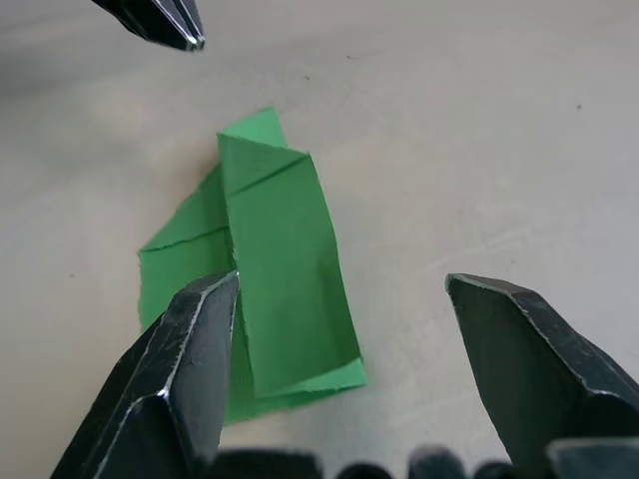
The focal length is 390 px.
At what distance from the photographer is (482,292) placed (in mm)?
87

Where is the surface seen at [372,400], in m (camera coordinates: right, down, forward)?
(0.017, 0.054, 0.130)

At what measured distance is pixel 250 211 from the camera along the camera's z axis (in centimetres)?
15.0

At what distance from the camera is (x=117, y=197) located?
173mm

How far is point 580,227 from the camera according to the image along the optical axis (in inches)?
6.29

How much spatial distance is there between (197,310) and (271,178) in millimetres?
90

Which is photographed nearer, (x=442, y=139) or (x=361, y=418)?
(x=361, y=418)

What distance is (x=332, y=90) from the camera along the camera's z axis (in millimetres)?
212

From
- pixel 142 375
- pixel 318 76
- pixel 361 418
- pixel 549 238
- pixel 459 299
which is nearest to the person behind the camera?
pixel 142 375

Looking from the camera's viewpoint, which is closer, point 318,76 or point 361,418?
point 361,418

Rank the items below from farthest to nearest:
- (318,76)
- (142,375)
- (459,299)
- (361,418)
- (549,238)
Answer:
1. (318,76)
2. (549,238)
3. (361,418)
4. (459,299)
5. (142,375)

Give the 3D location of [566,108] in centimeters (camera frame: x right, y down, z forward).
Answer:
(12.2, -6.5, 19.3)

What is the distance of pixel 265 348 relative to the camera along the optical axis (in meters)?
0.121

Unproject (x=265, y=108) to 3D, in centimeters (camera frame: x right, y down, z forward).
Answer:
(-2.9, -6.7, 20.3)

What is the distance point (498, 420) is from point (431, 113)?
160 millimetres

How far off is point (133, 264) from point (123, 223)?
2.1 cm

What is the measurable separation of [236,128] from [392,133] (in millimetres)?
77

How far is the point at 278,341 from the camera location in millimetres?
122

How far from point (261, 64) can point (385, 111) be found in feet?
0.254

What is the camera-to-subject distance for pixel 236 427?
12.5 centimetres

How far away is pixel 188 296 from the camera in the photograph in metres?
0.077

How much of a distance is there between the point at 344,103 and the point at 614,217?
0.439ft

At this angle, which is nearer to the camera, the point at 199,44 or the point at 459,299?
the point at 459,299
